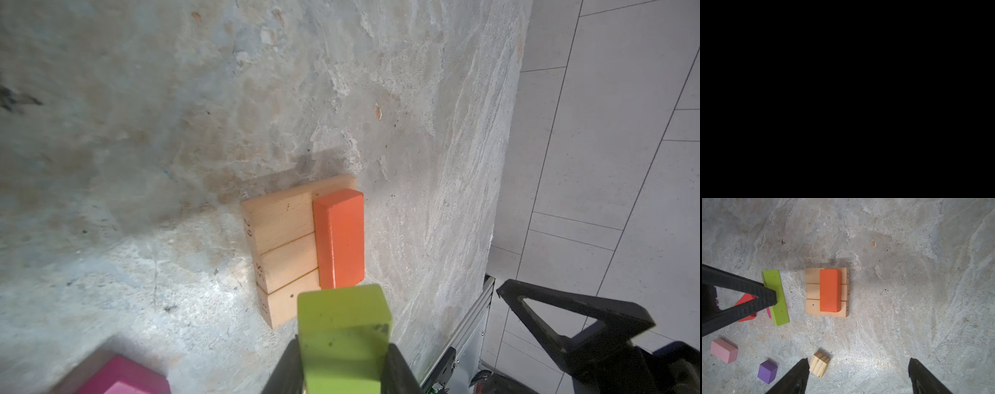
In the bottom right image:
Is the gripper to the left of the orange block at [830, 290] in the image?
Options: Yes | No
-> No
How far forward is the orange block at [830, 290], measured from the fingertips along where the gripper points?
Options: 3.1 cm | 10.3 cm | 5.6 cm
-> 10.3 cm
